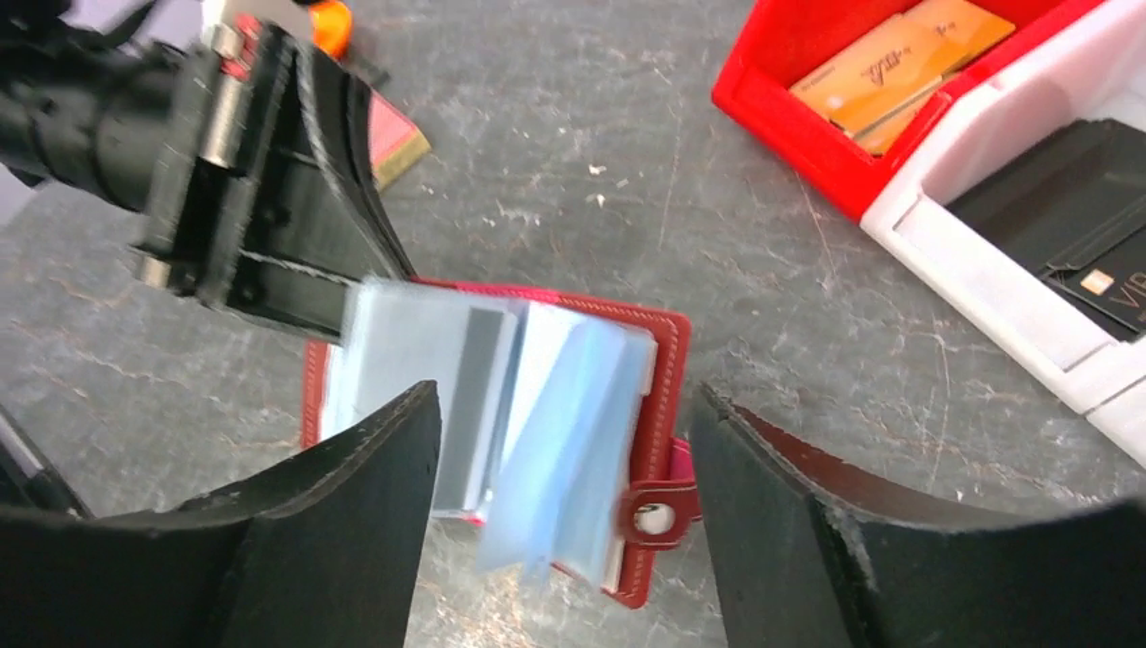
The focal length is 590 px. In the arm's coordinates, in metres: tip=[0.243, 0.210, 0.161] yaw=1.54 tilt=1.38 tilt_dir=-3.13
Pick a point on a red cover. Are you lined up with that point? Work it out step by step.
Red cover: at (662, 455)
Going straight down, the gripper lands at: (598, 440)
Error right in the picture ≈ 0.019 m
Error up in the picture ≈ -0.001 m
Picture right, in the arm's axes = (cos(yaw), sin(yaw)) = (cos(1.54), sin(1.54)) = (0.031, 1.000)
Picture up, in the arm's axes = (-sin(yaw), cos(yaw)) = (-1.000, 0.031)
Move = error right × picture right + error up × picture up = 0.019 × (0.031, 1.000) + (-0.001) × (-1.000, 0.031) = (0.002, 0.019) m
Goal = tip + move = (0.243, 0.210) + (0.002, 0.019) = (0.245, 0.229) m
Length of the move = √(0.002² + 0.019²) = 0.019 m
Lined up (within 0.02 m)? 0.019 < 0.02, so yes
